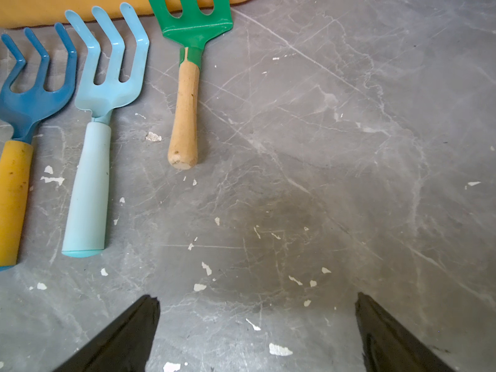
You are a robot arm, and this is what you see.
**Question:** how far in front of the tool tip is the green wooden-handled hand rake located at [191, 30], along the approach
Use cm.
**Answer:** 19.3

**Question:** For pointing straight at the green wooden-handled hand rake located at [191, 30], is the needed shift up or down in the camera frame?
**Answer:** up

**Question:** For alignment with the green wooden-handled hand rake located at [191, 30], what lateral step should the arm take? Use cm.
**Answer:** left 6.0

